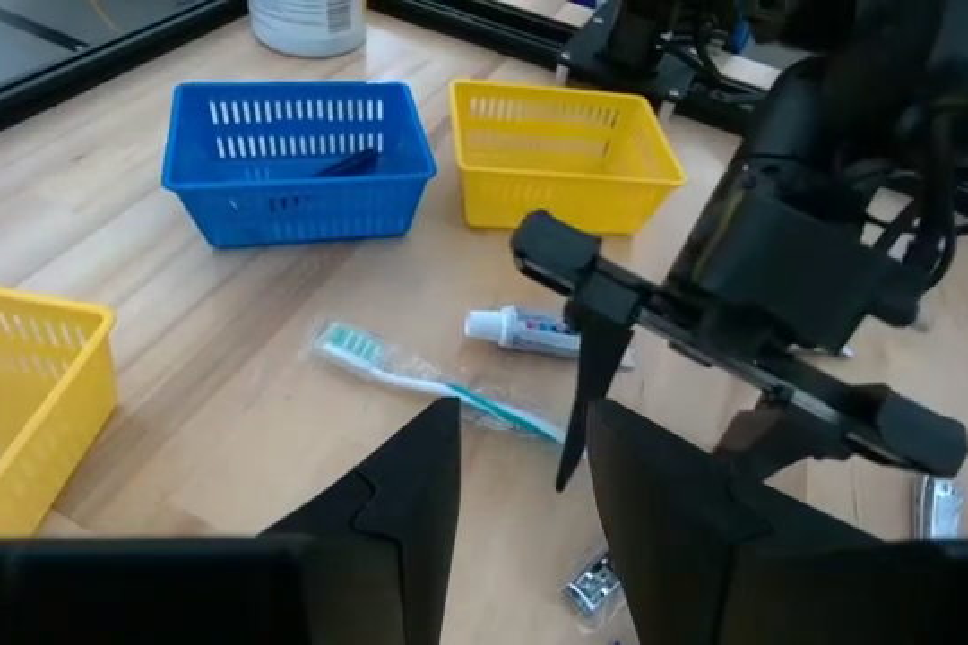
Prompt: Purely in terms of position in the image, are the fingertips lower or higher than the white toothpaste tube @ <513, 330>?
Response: lower

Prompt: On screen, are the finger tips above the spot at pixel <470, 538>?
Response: yes

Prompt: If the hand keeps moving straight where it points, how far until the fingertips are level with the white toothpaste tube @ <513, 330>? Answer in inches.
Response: 8.3

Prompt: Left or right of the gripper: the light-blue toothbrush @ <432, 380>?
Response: left

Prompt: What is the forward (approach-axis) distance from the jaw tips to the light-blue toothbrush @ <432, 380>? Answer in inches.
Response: 7.6

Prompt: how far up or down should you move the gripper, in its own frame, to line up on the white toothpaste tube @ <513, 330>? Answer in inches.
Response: 2.3 down

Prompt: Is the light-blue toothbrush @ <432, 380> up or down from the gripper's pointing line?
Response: down

